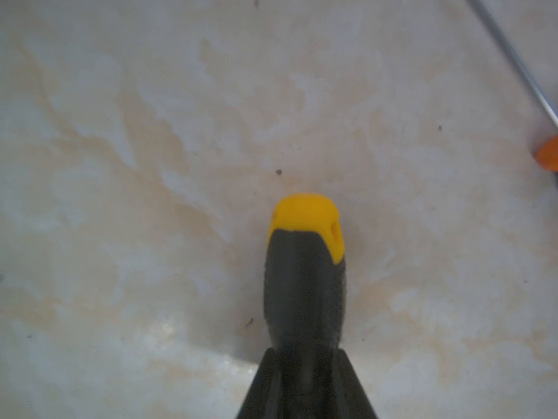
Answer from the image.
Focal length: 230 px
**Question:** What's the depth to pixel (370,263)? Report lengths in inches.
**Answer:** about 3.4 in

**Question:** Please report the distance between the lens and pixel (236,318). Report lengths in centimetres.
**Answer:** about 9.0 cm

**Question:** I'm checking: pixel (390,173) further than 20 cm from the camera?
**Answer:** no

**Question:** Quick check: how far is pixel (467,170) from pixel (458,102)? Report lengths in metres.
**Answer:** about 0.023 m

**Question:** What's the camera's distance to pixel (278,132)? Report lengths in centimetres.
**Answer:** about 8.0 cm

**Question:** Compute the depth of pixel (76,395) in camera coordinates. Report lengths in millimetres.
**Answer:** about 93 mm

